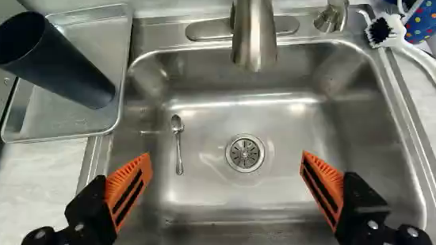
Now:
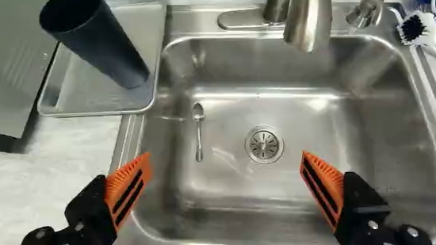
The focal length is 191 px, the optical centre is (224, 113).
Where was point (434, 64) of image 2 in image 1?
[404, 65]
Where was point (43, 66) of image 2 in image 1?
[5, 92]
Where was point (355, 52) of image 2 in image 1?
[326, 57]
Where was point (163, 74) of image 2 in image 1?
[134, 90]
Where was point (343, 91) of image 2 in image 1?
[319, 94]
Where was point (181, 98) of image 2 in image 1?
[157, 111]
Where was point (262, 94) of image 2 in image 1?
[240, 102]
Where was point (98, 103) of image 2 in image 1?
[63, 126]
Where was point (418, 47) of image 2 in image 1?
[387, 49]
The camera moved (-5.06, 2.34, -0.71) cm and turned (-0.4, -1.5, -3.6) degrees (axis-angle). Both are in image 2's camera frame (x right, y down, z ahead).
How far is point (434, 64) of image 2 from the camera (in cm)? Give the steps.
Same point in image 1: (404, 65)
Lens distortion: too large to triangulate
Estimated depth: about 39.0 cm
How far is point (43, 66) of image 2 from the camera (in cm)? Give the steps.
Same point in image 1: (5, 92)
Lens distortion: too large to triangulate
Estimated depth: about 38.5 cm
